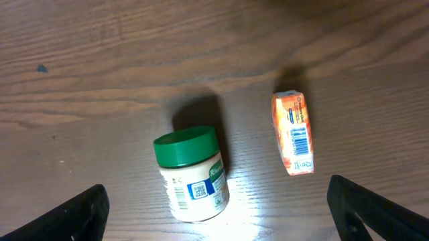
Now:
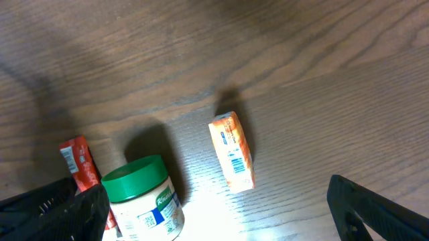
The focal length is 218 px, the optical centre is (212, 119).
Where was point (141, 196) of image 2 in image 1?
[194, 165]
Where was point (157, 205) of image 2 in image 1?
[209, 176]
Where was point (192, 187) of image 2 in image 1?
[236, 164]
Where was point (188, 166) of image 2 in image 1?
[236, 142]
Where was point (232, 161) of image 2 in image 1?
[295, 141]
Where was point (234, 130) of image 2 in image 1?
[303, 109]
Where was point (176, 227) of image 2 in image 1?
[224, 201]
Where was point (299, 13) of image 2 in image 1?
out of view
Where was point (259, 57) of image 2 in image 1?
[333, 34]
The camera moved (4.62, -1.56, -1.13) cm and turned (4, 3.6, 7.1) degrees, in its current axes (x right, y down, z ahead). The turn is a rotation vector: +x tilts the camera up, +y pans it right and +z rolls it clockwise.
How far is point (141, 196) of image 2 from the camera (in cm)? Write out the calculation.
Same point in image 1: (194, 165)
Lens distortion: small
Without the rotation = (194, 165) rotated by (-4, -3.6, -7.1) degrees = (187, 184)
Disparity in x = 187 − 141 = 46 px
Pixels from centre = 187 − 212 = -25 px
Depth = (focal length × move right − pixels from centre × move ahead) / disparity = (218 × 4.62 − (-25) × (-1.13)) / 46 = (1007.16 − 28.25) / 46 = 978.91 / 46 = 21.3 cm
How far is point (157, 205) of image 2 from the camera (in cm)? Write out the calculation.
Same point in image 1: (209, 176)
Lens distortion: small
Without the rotation = (209, 176) rotated by (-4, -3.6, -7.1) degrees = (203, 193)
Disparity in x = 203 − 157 = 46 px
Pixels from centre = 203 − 212 = -9 px
Depth = (focal length × move right − pixels from centre × move ahead) / disparity = (218 × 4.62 − (-9) × (-1.13)) / 46 = (1007.16 − 10.17) / 46 = 996.99 / 46 = 21.7 cm
